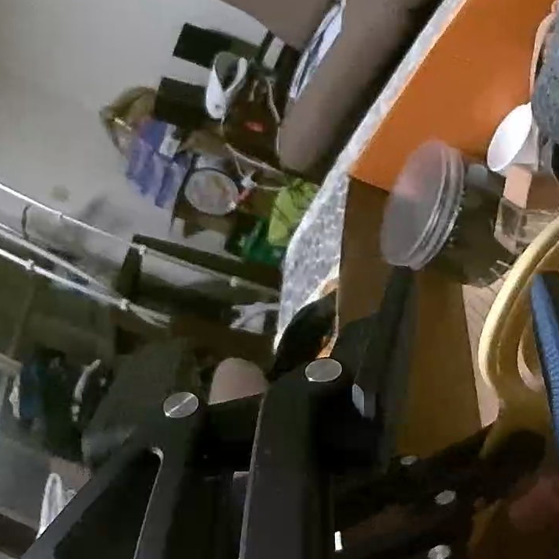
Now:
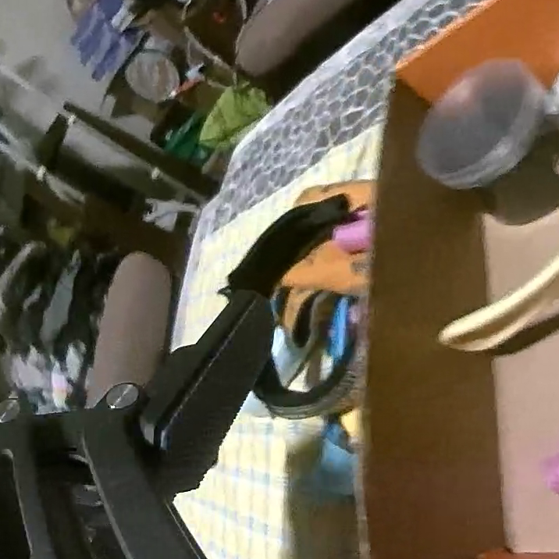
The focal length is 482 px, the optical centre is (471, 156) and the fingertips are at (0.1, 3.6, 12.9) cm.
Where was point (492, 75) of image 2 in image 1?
[422, 157]
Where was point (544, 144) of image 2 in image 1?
[479, 212]
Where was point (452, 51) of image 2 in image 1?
[390, 139]
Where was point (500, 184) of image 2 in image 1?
[455, 257]
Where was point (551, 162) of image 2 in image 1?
[490, 228]
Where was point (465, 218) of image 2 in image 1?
[440, 291]
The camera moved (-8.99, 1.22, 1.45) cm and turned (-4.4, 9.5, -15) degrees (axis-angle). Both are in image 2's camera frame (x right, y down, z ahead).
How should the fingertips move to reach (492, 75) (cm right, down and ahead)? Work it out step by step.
Same point in image 1: (422, 157)
Lens distortion: small
Corrected for the turn = (422, 157) rotated by (4.4, -9.5, 15) degrees = (346, 96)
Disparity in x = 346 − 492 = -146 px
Pixels from centre = 346 − 471 = -125 px
Depth = (focal length × move right − pixels from centre × move ahead) ÷ disparity = (482 × (-8.99) − (-125) × 1.45) ÷ (-146) = (-4333.18 − (-181.25)) ÷ (-146) = -4151.93 ÷ (-146) = 28.4 cm
Right of the camera = (x − centre x) × depth ÷ focal length = (492 − 471) × 28.4 ÷ 482 = 1.2 cm
Down from the camera = (y − centre y) × depth ÷ focal length = (75 − 156) × 28.4 ÷ 482 = -4.8 cm
From the fingertips = (right, down, depth) − fingertips = (1.2, -4.8, 28.4) − (0.1, 3.6, 12.9) = (1.1, -8.4, 15.5) cm
Between the fingers? no
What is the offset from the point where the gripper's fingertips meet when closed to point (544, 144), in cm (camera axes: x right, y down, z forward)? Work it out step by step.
Same point in image 1: (479, 212)
Lens distortion: small
Corrected for the turn = (479, 212) rotated by (4.4, -9.5, 15) degrees = (389, 165)
Disparity in x = 389 − 544 = -155 px
Pixels from centre = 389 − 471 = -82 px
Depth = (focal length × move right − pixels from centre × move ahead) ÷ disparity = (482 × (-8.99) − (-82) × 1.45) ÷ (-155) = (-4333.18 − (-118.9)) ÷ (-155) = -4214.28 ÷ (-155) = 27.2 cm
Right of the camera = (x − centre x) × depth ÷ focal length = (544 − 471) × 27.2 ÷ 482 = 4.1 cm
Down from the camera = (y − centre y) × depth ÷ focal length = (144 − 156) × 27.2 ÷ 482 = -0.7 cm
From the fingertips = (right, down, depth) − fingertips = (4.1, -0.7, 27.2) − (0.1, 3.6, 12.9) = (4.0, -4.3, 14.3) cm
Between the fingers? no
